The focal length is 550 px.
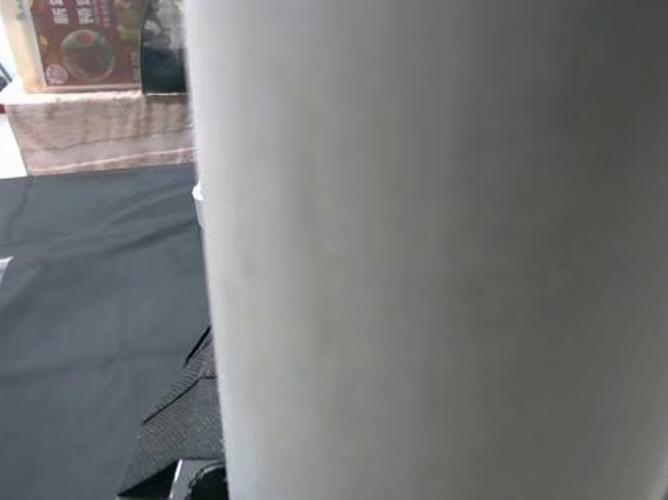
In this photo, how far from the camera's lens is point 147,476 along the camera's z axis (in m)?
0.068

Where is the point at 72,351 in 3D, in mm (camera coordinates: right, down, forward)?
(-187, 72, 389)

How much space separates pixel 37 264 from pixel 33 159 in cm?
60.7

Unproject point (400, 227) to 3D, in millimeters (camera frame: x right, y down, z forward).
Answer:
(5, -2, 44)

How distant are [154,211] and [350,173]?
0.567m

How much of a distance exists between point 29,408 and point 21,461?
41 millimetres

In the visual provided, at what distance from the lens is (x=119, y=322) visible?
0.417 m

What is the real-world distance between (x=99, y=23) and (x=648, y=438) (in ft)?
3.497

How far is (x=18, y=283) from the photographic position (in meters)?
0.457

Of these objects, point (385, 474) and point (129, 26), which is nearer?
point (385, 474)

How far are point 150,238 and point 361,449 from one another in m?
0.508

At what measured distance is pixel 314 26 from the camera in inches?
1.55

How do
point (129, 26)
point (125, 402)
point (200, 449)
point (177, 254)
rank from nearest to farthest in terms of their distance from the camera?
point (200, 449) → point (125, 402) → point (177, 254) → point (129, 26)

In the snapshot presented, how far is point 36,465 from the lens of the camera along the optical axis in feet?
1.013

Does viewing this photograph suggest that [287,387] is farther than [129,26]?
No

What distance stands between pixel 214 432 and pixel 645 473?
49 millimetres

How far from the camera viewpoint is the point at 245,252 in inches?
1.96

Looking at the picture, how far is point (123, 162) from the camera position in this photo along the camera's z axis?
3.379 feet

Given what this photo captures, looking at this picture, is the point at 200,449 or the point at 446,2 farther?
the point at 200,449

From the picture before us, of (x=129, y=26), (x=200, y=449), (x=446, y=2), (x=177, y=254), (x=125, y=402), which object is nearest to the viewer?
(x=446, y=2)

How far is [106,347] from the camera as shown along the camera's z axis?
1.289 ft

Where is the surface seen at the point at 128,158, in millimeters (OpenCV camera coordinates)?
(-391, -175, 1030)

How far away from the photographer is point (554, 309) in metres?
0.046
